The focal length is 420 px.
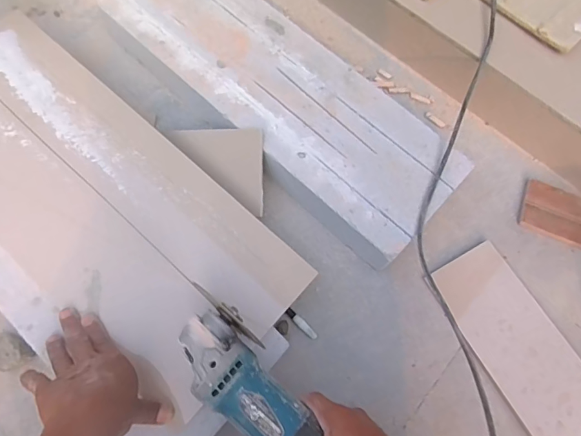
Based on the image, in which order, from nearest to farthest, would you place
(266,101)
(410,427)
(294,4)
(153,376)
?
(153,376), (410,427), (266,101), (294,4)

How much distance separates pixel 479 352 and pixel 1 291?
60.0 centimetres

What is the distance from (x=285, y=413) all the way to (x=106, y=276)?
26.4 centimetres

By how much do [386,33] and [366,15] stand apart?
48mm

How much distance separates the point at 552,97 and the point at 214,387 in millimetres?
613

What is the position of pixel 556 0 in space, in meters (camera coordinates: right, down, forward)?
(0.417, -0.341, 0.652)

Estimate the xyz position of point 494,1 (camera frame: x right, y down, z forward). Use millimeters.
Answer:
(313, -332, 639)

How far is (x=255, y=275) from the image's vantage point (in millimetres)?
524

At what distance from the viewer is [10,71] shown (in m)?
0.59

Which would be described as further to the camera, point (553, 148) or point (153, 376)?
point (553, 148)

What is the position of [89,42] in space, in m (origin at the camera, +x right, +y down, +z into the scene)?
(-0.341, -0.298, 0.709)

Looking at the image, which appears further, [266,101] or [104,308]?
[266,101]

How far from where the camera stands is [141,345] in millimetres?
485

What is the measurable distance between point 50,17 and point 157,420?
67.9cm

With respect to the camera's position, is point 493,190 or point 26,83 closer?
point 26,83

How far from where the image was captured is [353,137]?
59.5 cm

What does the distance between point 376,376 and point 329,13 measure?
60.9cm

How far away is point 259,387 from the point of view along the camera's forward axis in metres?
0.40

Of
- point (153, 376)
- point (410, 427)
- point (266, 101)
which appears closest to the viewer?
point (153, 376)

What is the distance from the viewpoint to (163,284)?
0.51 meters

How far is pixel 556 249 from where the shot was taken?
2.056 ft

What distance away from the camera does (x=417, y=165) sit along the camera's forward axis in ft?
1.91

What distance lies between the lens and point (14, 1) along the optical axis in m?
0.73
